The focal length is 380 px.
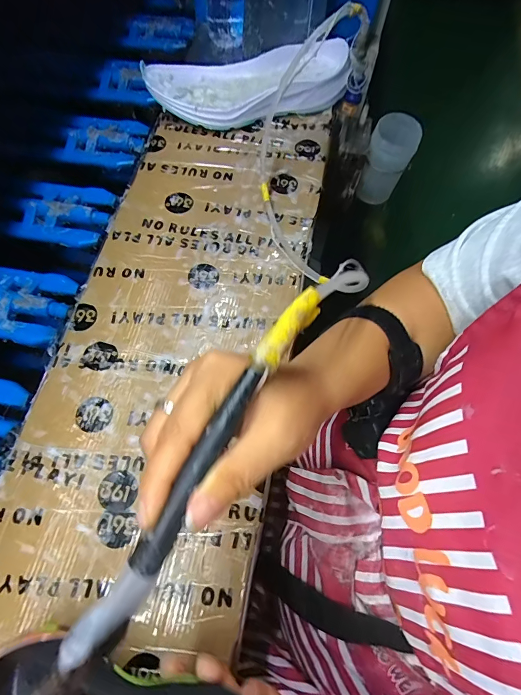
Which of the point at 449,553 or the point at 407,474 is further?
the point at 407,474

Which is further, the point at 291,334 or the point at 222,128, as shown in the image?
the point at 222,128

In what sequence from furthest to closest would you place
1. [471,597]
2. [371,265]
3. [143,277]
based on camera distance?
[371,265]
[143,277]
[471,597]

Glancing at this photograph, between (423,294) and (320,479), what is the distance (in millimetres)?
179

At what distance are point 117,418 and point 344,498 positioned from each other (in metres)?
0.22

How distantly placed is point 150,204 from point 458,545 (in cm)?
45.3

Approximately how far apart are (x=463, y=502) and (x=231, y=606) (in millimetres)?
212

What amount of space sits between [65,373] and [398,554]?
32.6 cm

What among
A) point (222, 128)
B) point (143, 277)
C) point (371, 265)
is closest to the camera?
point (143, 277)

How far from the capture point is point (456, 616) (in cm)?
17.8

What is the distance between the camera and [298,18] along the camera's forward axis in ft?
1.68

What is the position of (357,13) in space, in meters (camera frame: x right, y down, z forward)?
(0.109, -0.374, 0.437)

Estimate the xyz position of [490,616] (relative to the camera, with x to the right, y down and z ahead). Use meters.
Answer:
(0.099, 0.116, 0.163)

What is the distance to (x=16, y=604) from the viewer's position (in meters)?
0.29

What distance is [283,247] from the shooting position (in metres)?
0.44

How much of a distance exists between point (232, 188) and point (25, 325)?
296 millimetres

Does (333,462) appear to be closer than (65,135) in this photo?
Yes

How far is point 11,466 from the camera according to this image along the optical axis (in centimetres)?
33.5

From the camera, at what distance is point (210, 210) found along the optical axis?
46.6cm

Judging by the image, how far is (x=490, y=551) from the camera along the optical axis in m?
0.17

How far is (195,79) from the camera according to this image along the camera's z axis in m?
0.53

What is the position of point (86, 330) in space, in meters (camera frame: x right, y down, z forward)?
(-0.181, -0.018, 0.392)

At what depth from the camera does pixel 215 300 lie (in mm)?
412
